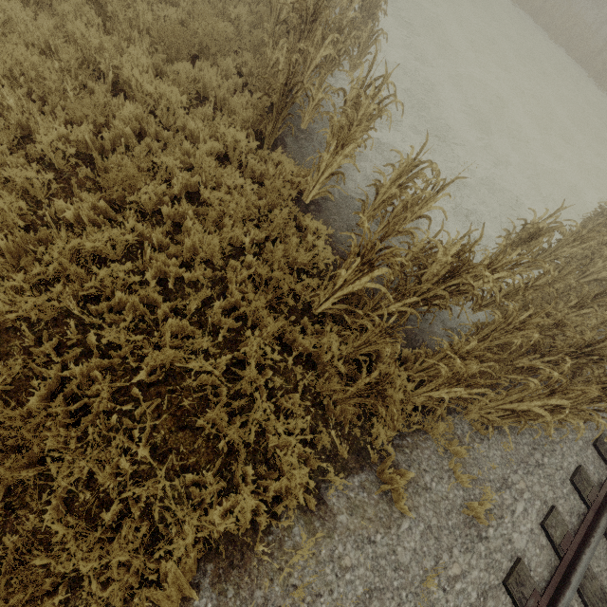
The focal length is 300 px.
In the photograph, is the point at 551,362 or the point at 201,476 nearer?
the point at 201,476

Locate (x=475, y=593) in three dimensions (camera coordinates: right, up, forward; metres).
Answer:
(1.90, -3.19, 3.34)

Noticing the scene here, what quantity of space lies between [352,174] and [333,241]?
85.4 inches

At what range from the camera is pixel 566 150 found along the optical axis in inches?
583

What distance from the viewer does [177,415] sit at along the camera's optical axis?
3.54m

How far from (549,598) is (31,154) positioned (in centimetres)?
853

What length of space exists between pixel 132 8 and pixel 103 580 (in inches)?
318

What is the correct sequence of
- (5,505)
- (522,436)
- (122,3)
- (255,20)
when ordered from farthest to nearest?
(255,20) → (122,3) → (522,436) → (5,505)

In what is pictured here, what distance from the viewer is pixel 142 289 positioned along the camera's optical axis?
3646 millimetres

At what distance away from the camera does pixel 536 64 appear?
67.3 feet

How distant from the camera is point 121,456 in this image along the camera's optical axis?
320 centimetres

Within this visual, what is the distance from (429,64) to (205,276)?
43.5ft

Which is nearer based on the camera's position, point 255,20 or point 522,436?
point 522,436

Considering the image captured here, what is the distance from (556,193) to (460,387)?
40.4ft

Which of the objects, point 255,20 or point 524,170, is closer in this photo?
point 255,20

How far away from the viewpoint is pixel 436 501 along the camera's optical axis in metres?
3.76

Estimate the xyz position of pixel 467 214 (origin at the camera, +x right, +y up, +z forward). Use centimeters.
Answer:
(443, 240, 821)

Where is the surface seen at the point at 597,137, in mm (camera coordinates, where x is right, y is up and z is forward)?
(17923, 10163, 18531)

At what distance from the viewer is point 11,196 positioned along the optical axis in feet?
10.6

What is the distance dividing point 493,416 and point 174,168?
590 cm

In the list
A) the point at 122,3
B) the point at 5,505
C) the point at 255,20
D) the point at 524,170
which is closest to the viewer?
the point at 5,505

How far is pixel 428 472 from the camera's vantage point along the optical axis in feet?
12.8

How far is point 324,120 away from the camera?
7.27 m
